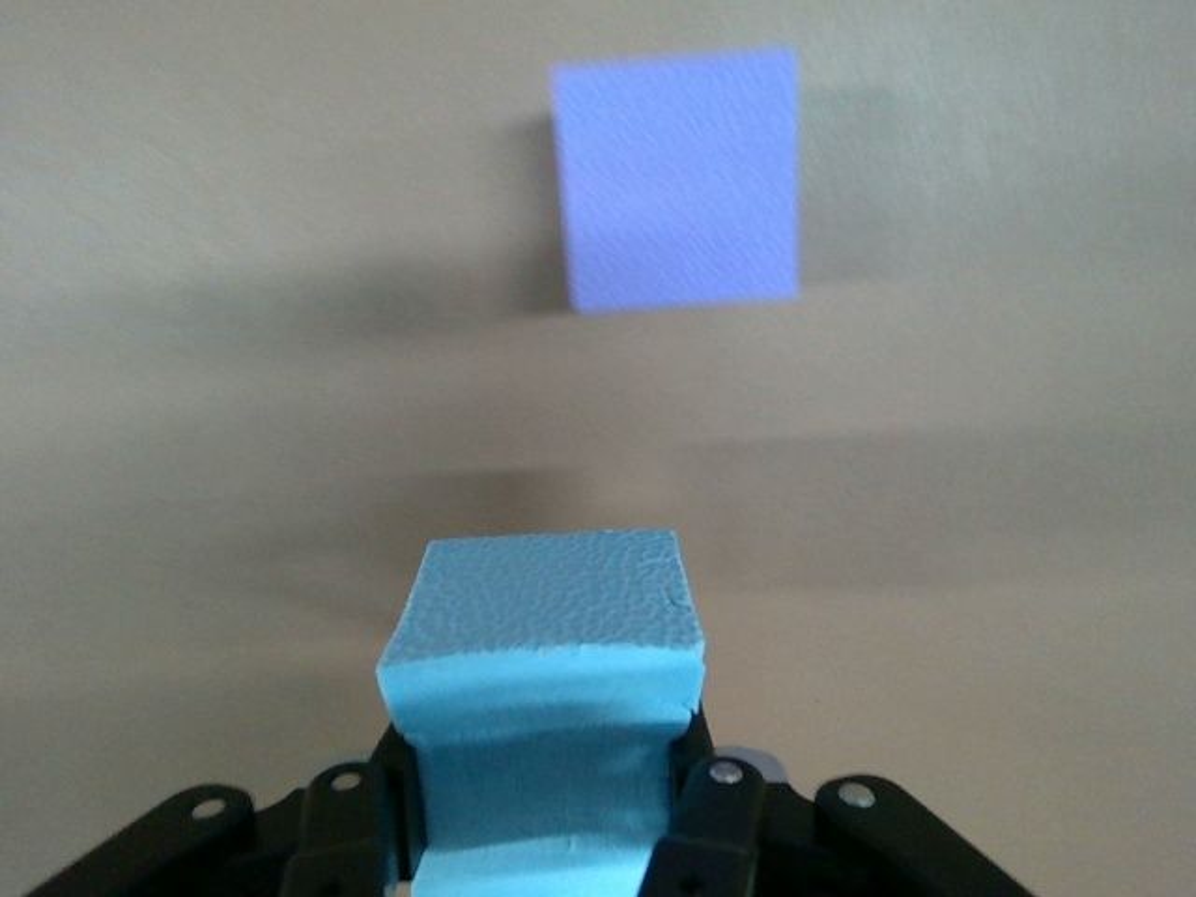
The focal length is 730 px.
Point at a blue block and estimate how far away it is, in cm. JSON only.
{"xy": [675, 144], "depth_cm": 17.1}
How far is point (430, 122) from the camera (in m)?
0.228
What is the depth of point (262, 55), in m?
0.224
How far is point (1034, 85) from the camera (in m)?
0.218
